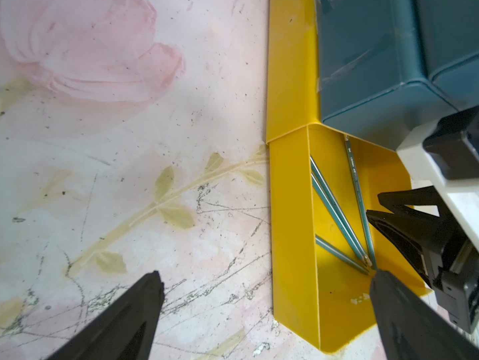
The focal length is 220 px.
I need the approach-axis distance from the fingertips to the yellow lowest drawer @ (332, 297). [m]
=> 0.092 m along the approach axis.
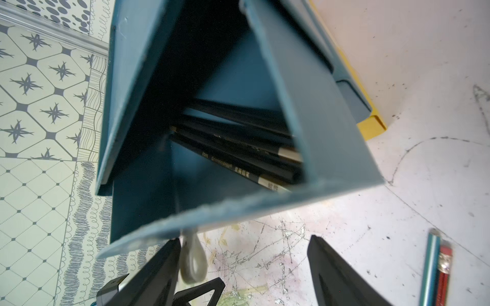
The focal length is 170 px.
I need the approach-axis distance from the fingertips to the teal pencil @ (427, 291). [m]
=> 0.021 m along the approach axis.
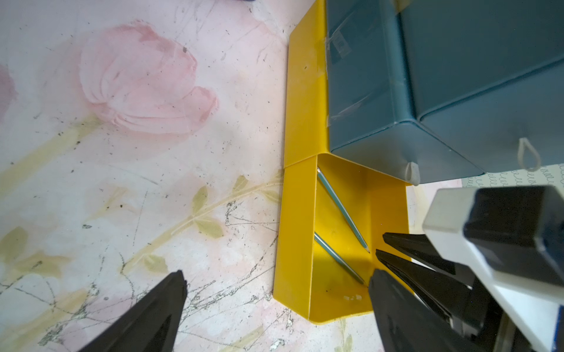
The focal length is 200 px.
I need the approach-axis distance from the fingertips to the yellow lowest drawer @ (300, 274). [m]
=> 0.061 m along the approach axis.
